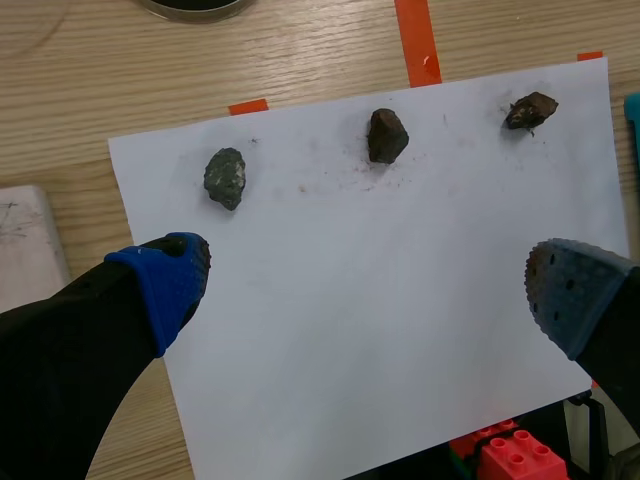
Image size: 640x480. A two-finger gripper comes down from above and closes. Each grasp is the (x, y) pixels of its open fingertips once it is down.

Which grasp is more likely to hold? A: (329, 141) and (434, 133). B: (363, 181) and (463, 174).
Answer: A

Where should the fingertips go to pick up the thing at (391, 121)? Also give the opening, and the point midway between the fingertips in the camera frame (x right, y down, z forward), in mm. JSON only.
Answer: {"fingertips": [[350, 145], [414, 130]], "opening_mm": 38, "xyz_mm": [32, -60, 214]}

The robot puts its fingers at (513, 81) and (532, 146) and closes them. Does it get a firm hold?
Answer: Yes

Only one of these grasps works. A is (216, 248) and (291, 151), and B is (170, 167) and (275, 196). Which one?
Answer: B

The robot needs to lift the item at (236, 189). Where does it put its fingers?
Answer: [[183, 177], [265, 184]]

